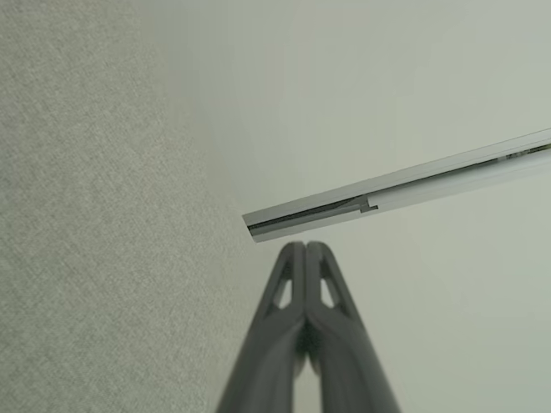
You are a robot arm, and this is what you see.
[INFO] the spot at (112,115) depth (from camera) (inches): 10.6
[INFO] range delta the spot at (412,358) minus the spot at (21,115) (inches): 29.9
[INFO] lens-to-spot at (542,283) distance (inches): 32.3
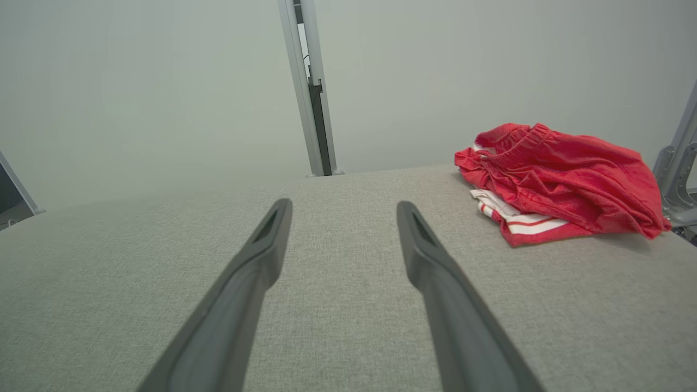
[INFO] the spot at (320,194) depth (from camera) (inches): 16.0
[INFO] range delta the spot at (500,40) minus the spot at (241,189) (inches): 6.3
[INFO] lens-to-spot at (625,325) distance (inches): 7.1
